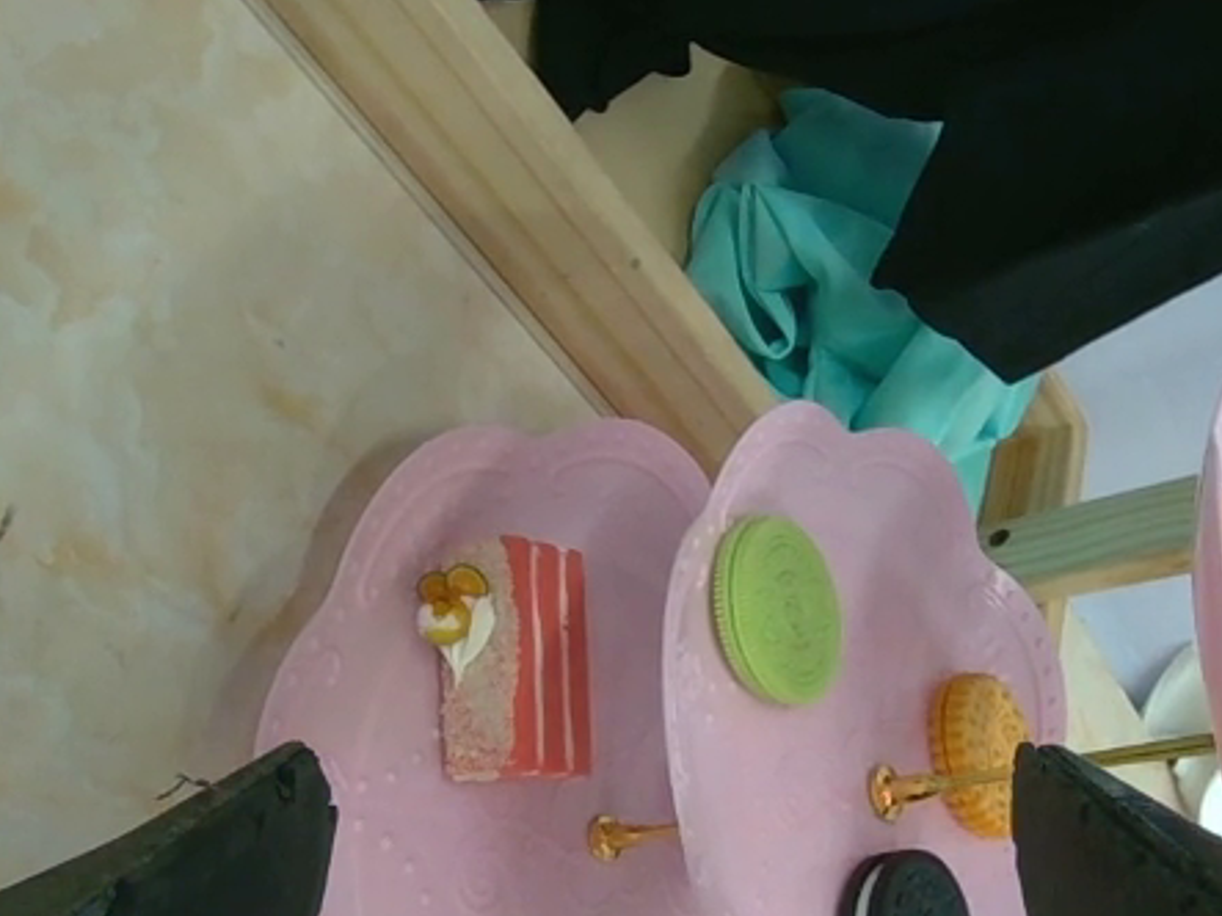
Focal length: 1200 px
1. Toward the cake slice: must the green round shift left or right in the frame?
left
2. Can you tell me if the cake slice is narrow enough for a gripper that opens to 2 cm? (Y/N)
N
